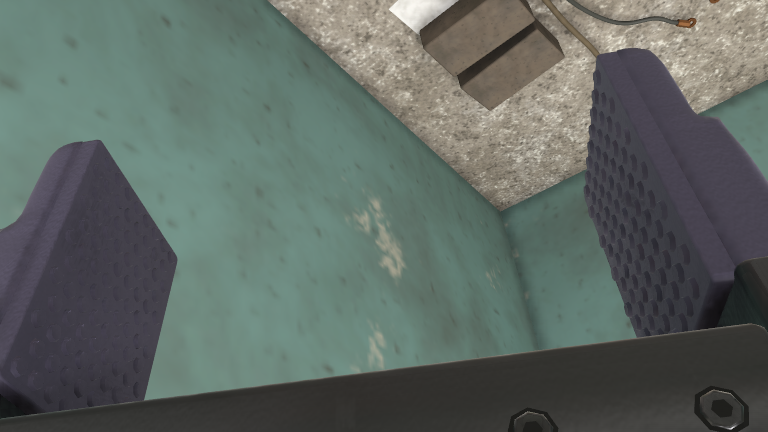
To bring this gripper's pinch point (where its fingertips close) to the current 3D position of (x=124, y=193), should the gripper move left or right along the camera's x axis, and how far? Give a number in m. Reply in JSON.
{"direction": "left", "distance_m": 0.048}

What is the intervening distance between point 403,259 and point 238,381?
1.715 feet

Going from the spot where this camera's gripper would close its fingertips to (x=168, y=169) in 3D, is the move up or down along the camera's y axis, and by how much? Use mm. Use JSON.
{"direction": "up", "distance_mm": 46}

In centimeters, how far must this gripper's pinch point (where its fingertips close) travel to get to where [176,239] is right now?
62.7

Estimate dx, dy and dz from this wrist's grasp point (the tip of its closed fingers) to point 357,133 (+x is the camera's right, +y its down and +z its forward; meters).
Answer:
(-0.048, -0.155, 1.116)

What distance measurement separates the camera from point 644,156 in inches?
3.74

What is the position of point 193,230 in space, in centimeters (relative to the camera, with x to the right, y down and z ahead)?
(-22.7, 1.7, 74.1)

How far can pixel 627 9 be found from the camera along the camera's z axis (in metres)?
1.294

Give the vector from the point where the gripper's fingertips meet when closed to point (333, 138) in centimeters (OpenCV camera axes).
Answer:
(-8.8, -13.3, 101.9)

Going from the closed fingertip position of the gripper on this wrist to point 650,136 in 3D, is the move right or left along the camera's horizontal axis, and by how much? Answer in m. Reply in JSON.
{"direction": "right", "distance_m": 0.046}

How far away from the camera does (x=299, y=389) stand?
6.8cm

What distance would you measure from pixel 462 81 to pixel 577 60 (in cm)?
27.4

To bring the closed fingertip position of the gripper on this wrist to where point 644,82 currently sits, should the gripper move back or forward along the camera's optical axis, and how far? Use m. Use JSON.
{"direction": "back", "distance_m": 0.027}

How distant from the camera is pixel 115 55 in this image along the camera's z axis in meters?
0.765

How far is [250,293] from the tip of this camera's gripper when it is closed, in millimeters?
672

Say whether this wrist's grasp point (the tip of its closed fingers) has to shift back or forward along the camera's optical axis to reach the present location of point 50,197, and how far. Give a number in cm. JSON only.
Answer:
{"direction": "back", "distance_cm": 2.1}

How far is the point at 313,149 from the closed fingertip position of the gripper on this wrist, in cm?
95.1

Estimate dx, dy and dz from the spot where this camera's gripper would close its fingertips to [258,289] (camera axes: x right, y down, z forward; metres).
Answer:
(-0.154, 0.103, 0.659)

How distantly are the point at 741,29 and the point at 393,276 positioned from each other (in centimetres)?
96.9

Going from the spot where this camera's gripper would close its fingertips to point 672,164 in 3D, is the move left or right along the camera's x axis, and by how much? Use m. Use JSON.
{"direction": "right", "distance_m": 0.047}
